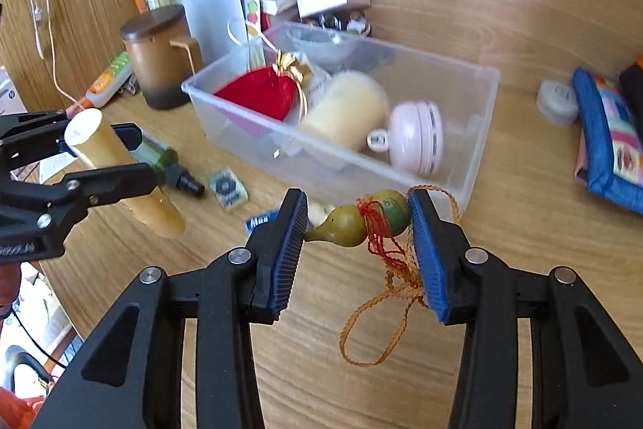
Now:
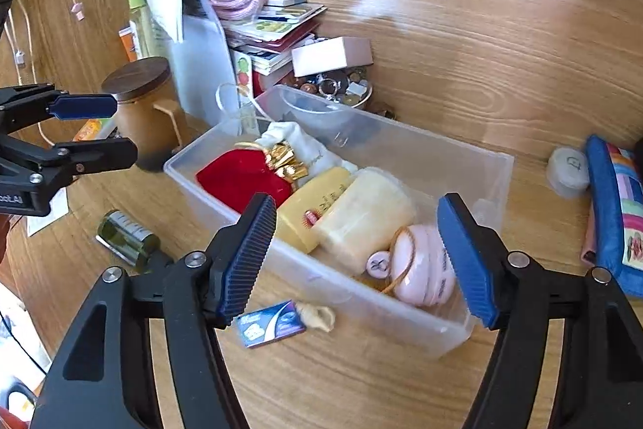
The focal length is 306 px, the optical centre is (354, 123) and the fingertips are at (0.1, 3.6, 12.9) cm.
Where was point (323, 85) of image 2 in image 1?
[326, 23]
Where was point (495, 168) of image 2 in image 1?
[483, 80]
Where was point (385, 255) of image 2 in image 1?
[384, 132]
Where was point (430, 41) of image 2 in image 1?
out of view
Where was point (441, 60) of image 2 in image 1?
out of view
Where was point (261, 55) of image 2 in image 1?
out of view
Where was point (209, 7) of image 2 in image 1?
out of view
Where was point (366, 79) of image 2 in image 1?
[364, 18]
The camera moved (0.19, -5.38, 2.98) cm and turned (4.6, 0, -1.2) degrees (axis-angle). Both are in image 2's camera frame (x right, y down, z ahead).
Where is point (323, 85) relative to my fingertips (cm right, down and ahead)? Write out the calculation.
In image 1: (326, 23)
Lens distortion: too large to triangulate
Estimated depth ≈ 34.8 cm
Right of the camera = (x - centre x) · depth / focal length = (323 - 354) · 34.8 / 306 = -3.5 cm
Down from the camera = (y - centre y) · depth / focal length = (85 - 123) · 34.8 / 306 = -4.3 cm
Offset = (right, down, depth) - fingertips = (-3.5, -4.3, 34.8) - (0.1, 3.6, 12.9) = (-3.6, -7.9, 21.9) cm
Would closing now pinch that exact spot? no
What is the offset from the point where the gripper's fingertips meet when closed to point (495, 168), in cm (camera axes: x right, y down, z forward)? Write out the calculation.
In image 1: (483, 80)
Lens distortion: too large to triangulate
Estimated depth ≈ 24.5 cm
Right of the camera ≈ 12.2 cm
Down from the camera ≈ 3.9 cm
Offset = (right, down, depth) - fingertips = (12.2, 3.9, 24.5) - (0.1, 3.6, 12.9) = (12.1, 0.3, 11.6) cm
Would closing now pinch that exact spot? no
